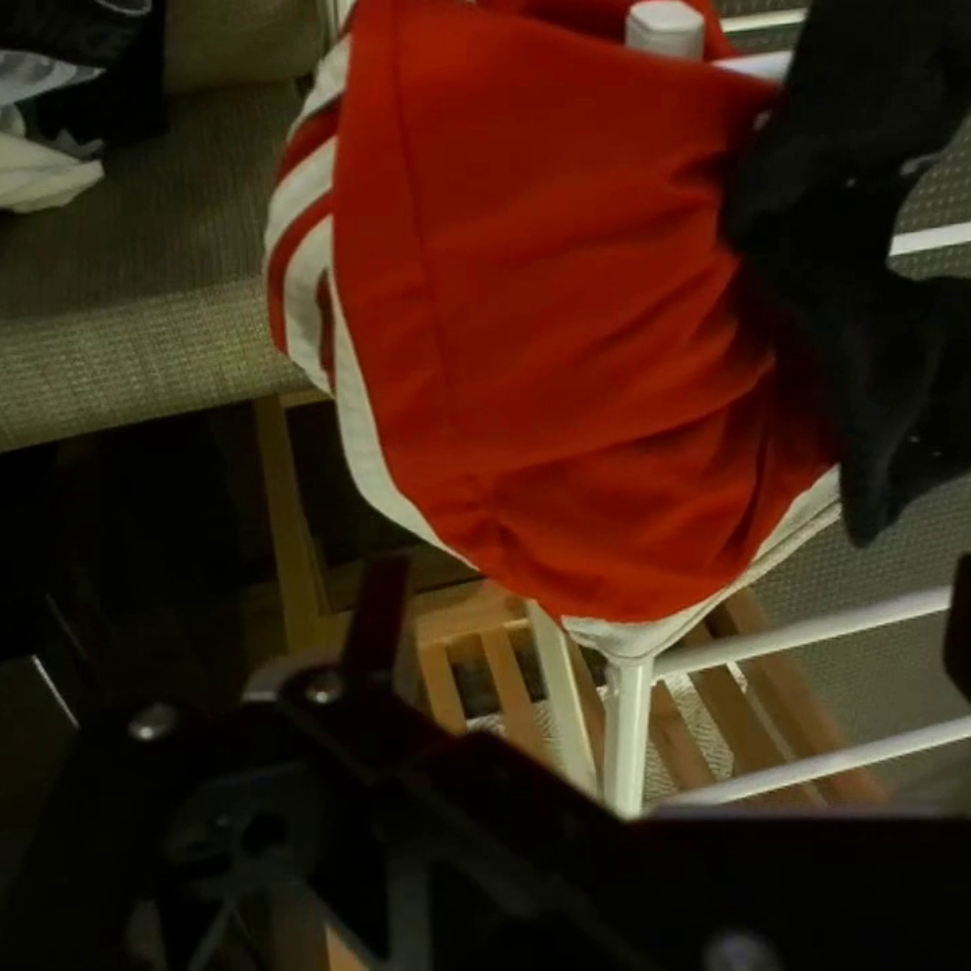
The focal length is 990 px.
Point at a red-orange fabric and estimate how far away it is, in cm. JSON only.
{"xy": [604, 443], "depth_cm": 25.8}
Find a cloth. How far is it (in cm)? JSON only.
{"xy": [928, 341], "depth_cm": 24.6}
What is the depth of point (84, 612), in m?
0.665
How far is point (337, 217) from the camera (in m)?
0.218
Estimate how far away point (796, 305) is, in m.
0.245
